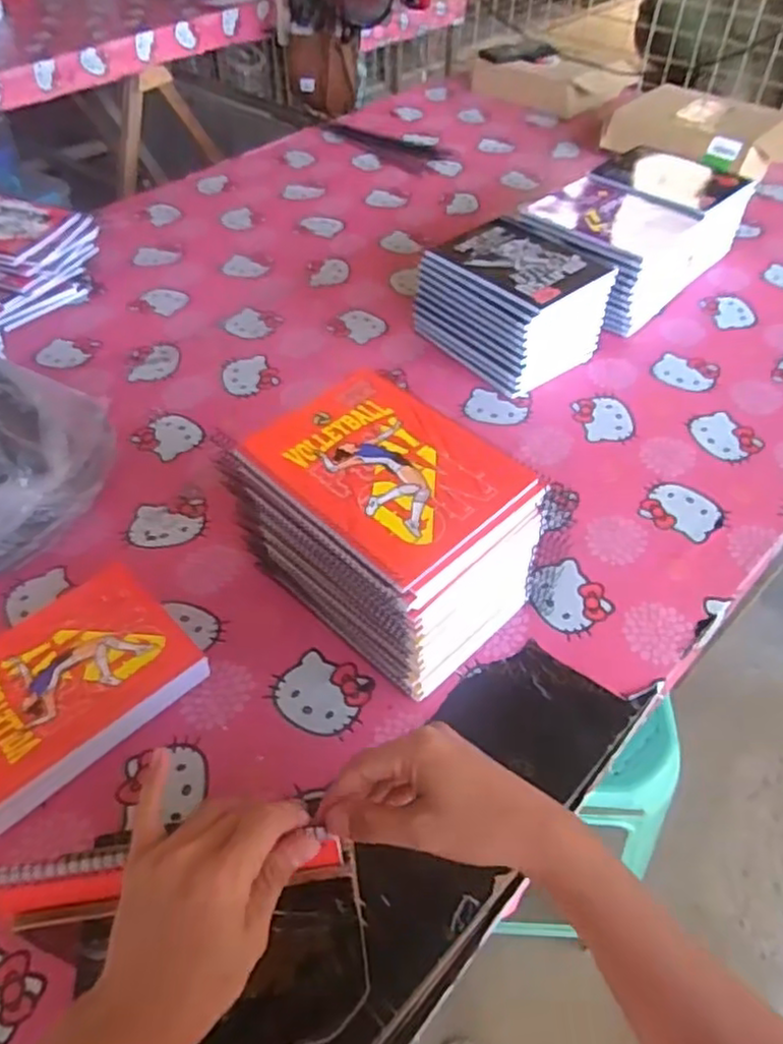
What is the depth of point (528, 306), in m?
0.878
